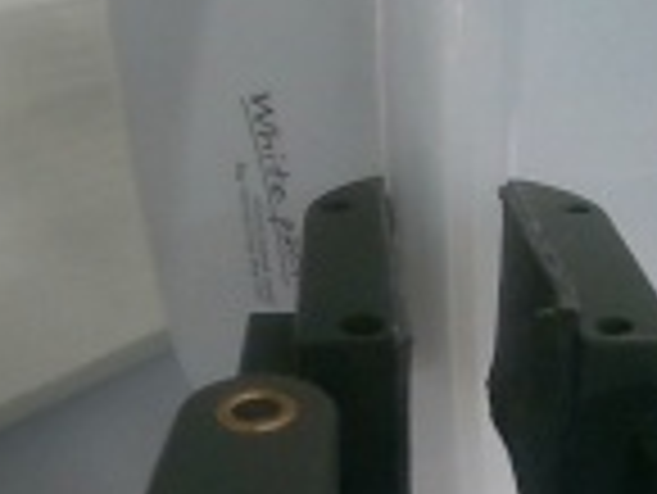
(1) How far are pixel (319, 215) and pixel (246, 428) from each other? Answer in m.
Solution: About 0.04m apart.
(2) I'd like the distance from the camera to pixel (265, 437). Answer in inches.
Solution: I'd estimate 3in.
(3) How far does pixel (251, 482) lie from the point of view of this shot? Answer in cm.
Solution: Maybe 7cm.
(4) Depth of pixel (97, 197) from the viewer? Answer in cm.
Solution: 23cm.
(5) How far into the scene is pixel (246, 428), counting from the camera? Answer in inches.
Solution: Somewhere near 3in.
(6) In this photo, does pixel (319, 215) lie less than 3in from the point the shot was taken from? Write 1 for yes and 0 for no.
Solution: 0
